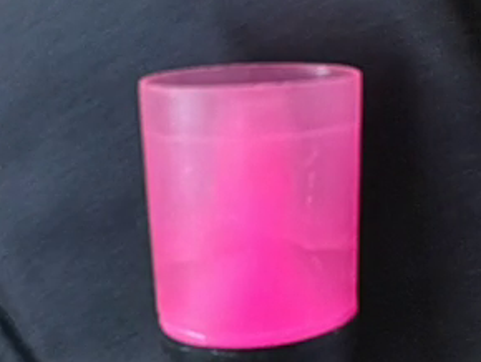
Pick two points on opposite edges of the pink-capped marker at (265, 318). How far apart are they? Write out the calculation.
True size: about 2.7 cm
Endpoints: (160, 318), (352, 318)
Apparent size = 352 - 160 = 192 px
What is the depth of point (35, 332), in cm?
10.5
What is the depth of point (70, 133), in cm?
9.2
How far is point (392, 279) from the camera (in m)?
0.09
